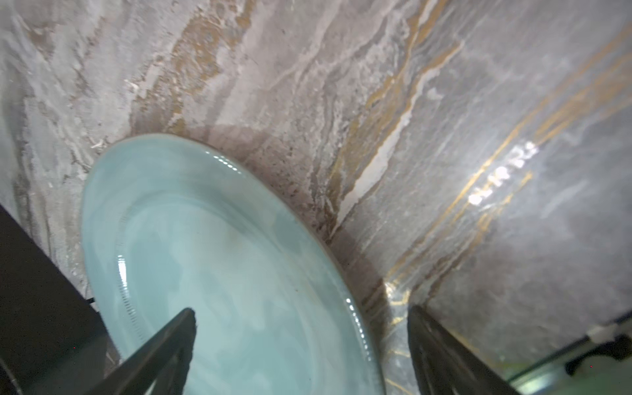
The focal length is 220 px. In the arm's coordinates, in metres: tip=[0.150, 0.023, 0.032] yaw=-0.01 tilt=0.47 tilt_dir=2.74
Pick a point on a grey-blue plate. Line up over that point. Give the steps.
Grey-blue plate: at (192, 237)
Going straight down, the gripper lands at: (307, 303)
Gap right in the picture: about -0.075 m
Gap up in the picture: about 0.014 m
Picture right, in the arm's axes = (cos(yaw), sin(yaw)) = (cos(-0.01), sin(-0.01)) = (1.000, -0.010)
Picture up, in the arm's axes = (-sin(yaw), cos(yaw)) = (0.010, 1.000)
Move = gap right * picture right + gap up * picture up = -0.075 * (1.000, -0.010) + 0.014 * (0.010, 1.000) = (-0.075, 0.015) m
New position = tip + move = (0.150, 0.023) + (-0.075, 0.015) = (0.075, 0.038) m
Distance to move = sqrt((-0.075)^2 + 0.015^2) = 0.076 m
Lined up before the move (within 0.02 m)? 0.076 >= 0.02, so no
